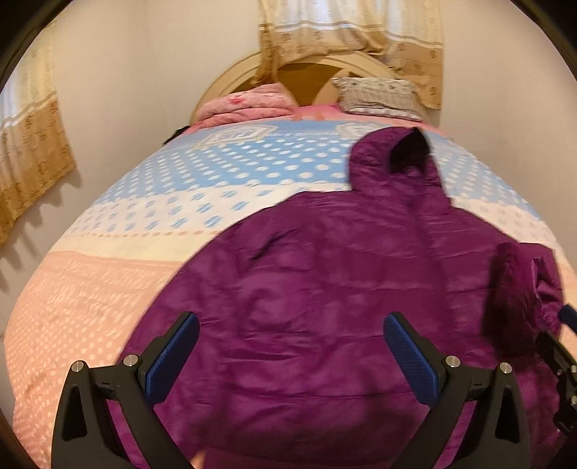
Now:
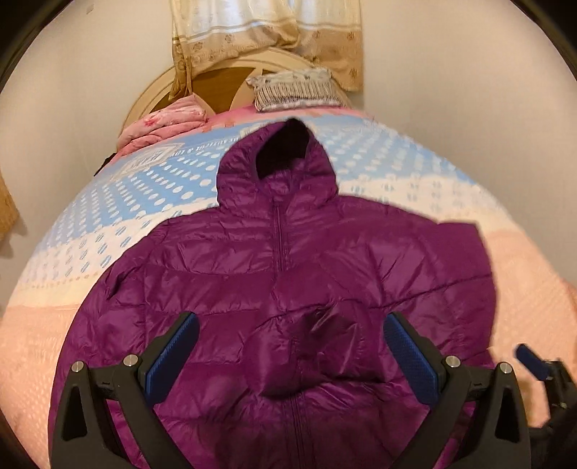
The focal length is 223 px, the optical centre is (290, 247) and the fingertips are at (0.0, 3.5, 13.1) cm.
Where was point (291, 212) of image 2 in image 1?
[424, 212]
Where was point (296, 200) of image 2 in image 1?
[426, 203]
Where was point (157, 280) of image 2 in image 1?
[316, 248]
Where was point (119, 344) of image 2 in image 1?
[275, 312]
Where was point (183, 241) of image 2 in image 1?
[336, 215]
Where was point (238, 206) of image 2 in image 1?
[377, 195]
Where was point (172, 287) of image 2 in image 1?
[334, 258]
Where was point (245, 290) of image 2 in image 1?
[408, 272]
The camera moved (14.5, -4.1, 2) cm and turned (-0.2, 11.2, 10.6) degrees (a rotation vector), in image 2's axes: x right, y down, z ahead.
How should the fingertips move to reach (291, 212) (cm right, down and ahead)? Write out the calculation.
Match in image 1: (424, 212)
Lens distortion: too large to triangulate
Estimated depth ≈ 33.8 cm
Right of the camera = (x - centre x) × depth / focal length = (291 - 290) × 33.8 / 223 = 0.2 cm
Down from the camera = (y - centre y) × depth / focal length = (212 - 247) × 33.8 / 223 = -5.3 cm
From the fingertips = (right, down, depth) - fingertips = (0.2, -5.3, 33.8) - (0.0, 3.5, 13.1) = (0.2, -8.8, 20.7) cm
Between the fingers? no
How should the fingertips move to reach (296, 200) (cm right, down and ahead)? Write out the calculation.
Match in image 1: (426, 203)
Lens distortion: too large to triangulate
Estimated depth ≈ 35.6 cm
Right of the camera ≈ 1.0 cm
Down from the camera ≈ -7.7 cm
From the fingertips = (right, down, depth) - fingertips = (1.0, -7.7, 35.6) - (0.0, 3.5, 13.1) = (1.0, -11.2, 22.5) cm
Between the fingers? no
